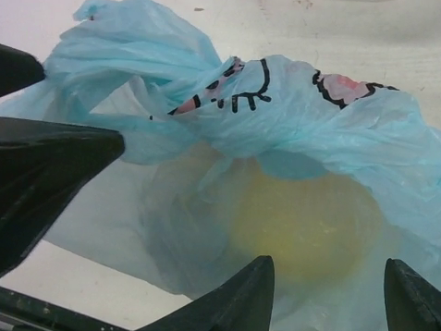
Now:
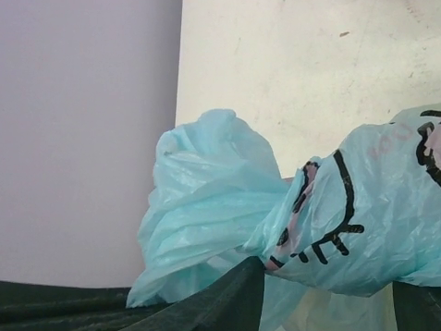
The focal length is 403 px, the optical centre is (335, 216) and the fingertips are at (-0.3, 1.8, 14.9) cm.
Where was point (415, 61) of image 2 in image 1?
[260, 51]
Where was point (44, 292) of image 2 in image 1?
out of view
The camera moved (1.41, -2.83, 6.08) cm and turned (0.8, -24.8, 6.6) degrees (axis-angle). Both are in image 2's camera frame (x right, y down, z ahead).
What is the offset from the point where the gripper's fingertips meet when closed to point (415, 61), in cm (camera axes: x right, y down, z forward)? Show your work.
Match in image 1: (260, 51)
Lens distortion: small
Without the rotation = (260, 51) rotated by (-0.8, 24.8, -6.6) degrees = (418, 56)
Shift in y = 56 - 61 = -5 px, too small to triangulate
Depth: about 33.2 cm
Right of the camera: about 6.7 cm
Down from the camera: about -12.9 cm
Offset = (right, down, depth) - fingertips = (6.7, -12.9, 33.2) - (-0.3, 1.8, 14.9) = (7.0, -14.7, 18.3) cm
Between the fingers? no
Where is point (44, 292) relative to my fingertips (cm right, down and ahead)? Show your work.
Match in image 1: out of view, so can't triangulate
Depth: about 15.4 cm
Right of the camera: about -11.3 cm
Down from the camera: about 2.9 cm
Offset = (right, down, depth) - fingertips = (-11.3, 2.9, 15.4) - (-0.3, 1.8, 14.9) = (-11.0, 1.1, 0.5) cm
Between the fingers? no
